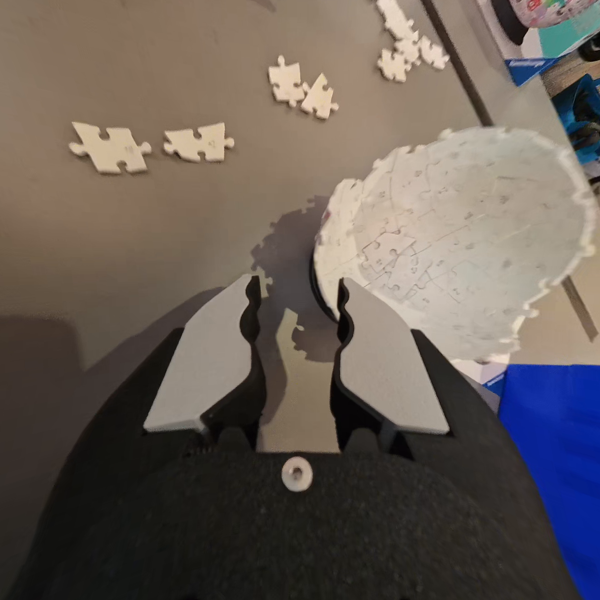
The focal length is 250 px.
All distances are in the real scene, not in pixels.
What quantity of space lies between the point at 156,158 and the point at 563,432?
364 mm

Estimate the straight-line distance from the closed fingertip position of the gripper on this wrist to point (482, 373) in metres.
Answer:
0.23

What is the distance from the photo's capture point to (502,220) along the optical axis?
146mm

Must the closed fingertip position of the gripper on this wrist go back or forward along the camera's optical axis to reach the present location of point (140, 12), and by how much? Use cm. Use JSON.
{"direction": "forward", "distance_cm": 2.5}

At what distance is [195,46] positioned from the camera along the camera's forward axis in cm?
17.9

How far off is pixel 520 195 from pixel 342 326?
0.405 ft

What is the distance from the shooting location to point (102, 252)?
0.15 meters

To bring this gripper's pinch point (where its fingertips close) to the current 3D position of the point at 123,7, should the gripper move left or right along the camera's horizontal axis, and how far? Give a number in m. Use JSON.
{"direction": "left", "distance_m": 0.114}

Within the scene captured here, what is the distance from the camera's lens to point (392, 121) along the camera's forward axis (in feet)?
0.80

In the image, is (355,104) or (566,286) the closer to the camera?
(355,104)

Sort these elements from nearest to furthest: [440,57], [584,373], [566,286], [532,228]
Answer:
[532,228] → [584,373] → [440,57] → [566,286]

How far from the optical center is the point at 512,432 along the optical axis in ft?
0.76

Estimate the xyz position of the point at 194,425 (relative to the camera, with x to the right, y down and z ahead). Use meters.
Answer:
(-0.026, 0.030, 0.061)

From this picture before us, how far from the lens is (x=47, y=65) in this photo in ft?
0.48

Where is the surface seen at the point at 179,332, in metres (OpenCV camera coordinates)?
(-0.042, 0.012, 0.089)

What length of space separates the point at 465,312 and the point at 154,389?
177 mm

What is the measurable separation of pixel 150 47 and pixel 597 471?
42.1cm

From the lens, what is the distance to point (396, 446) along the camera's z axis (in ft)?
0.20

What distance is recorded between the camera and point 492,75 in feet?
1.03

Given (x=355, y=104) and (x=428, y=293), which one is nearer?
(x=428, y=293)

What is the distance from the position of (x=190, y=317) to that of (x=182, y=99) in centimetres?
14.8

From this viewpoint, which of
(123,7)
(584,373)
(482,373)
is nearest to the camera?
(123,7)

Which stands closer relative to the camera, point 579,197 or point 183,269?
point 579,197

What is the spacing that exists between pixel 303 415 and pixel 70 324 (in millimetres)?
152

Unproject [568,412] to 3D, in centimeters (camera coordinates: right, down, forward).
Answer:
(21.7, 9.1, 20.3)

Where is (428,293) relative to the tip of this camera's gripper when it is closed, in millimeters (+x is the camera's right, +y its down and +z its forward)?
(96, 6, 45)

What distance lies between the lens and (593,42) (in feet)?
3.42
